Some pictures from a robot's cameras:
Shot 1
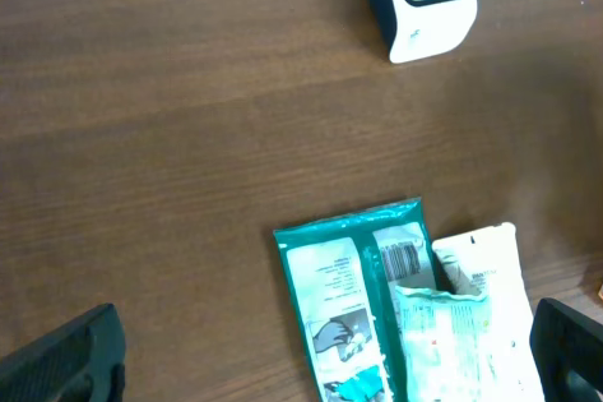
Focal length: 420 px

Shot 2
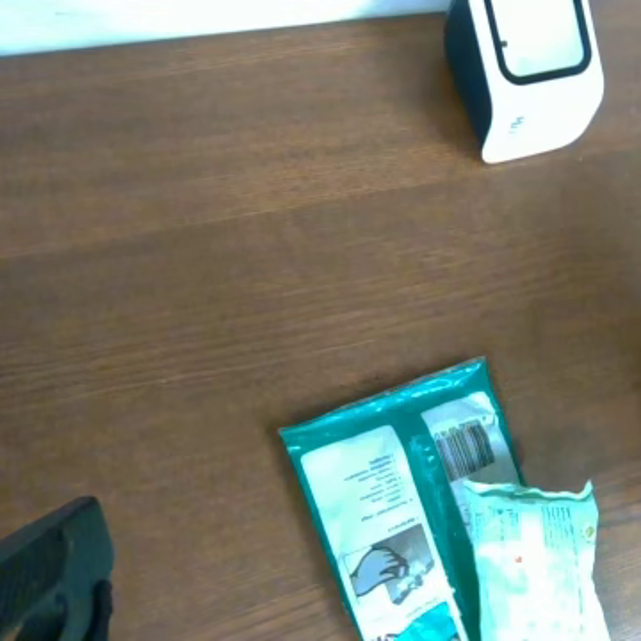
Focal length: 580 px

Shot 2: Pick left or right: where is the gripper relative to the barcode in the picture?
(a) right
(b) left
(b)
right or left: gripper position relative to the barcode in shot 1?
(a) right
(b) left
(b)
